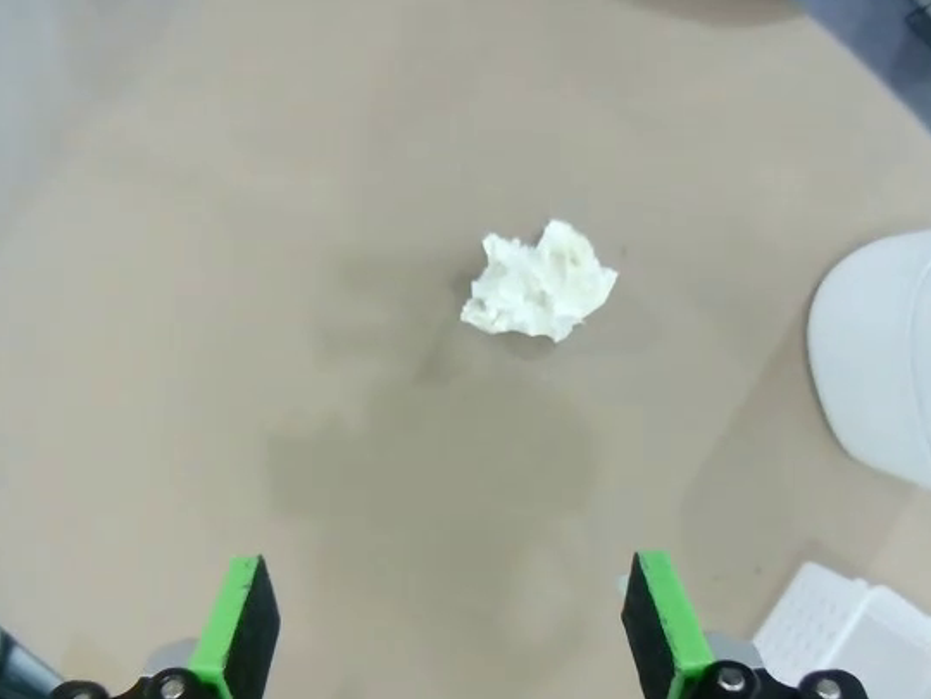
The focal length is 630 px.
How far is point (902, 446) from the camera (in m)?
0.264
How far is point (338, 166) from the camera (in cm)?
28.1
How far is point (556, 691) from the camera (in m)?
0.333
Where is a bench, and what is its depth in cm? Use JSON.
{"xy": [180, 218], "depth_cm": 27.6}
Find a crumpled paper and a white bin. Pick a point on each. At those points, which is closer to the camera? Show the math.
Crumpled paper: pixel (540, 282), depth ≈ 28.0 cm
White bin: pixel (921, 387), depth ≈ 23.0 cm
Depths: 23.0 < 28.0
Answer: white bin
